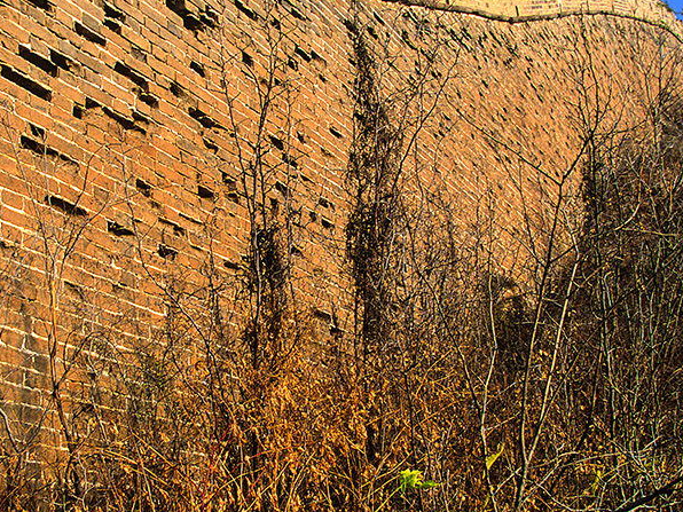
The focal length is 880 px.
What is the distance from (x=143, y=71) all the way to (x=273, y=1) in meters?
2.18

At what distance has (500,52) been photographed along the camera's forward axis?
1244 centimetres

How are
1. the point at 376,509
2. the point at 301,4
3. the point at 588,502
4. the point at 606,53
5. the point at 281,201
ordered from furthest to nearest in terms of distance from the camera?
the point at 606,53 → the point at 301,4 → the point at 281,201 → the point at 588,502 → the point at 376,509

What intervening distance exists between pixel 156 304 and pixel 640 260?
3487 millimetres

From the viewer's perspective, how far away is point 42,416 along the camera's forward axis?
13.9 feet

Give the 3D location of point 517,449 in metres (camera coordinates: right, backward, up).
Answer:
(1.05, -5.51, -1.16)

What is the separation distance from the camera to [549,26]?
14.5m

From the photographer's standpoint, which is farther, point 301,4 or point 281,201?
point 301,4

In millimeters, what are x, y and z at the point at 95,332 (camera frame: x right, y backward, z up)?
(-1371, -4820, -429)

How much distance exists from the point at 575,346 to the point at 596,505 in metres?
2.59

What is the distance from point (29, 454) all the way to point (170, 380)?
880 mm

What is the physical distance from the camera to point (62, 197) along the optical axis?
485 centimetres

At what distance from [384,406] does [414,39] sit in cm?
580

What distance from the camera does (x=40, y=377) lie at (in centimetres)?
448

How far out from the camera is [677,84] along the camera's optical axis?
15044 millimetres

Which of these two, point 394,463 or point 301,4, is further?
point 301,4

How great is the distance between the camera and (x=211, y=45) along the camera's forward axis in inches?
257

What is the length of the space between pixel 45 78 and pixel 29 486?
7.57 ft

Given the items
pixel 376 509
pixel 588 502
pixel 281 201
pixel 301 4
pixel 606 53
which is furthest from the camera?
pixel 606 53

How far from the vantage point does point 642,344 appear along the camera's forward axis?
19.9ft

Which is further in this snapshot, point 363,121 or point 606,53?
point 606,53

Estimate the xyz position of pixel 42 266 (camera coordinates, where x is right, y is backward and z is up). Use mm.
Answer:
(-1611, -4630, -56)

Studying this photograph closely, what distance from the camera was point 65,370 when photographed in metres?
4.58
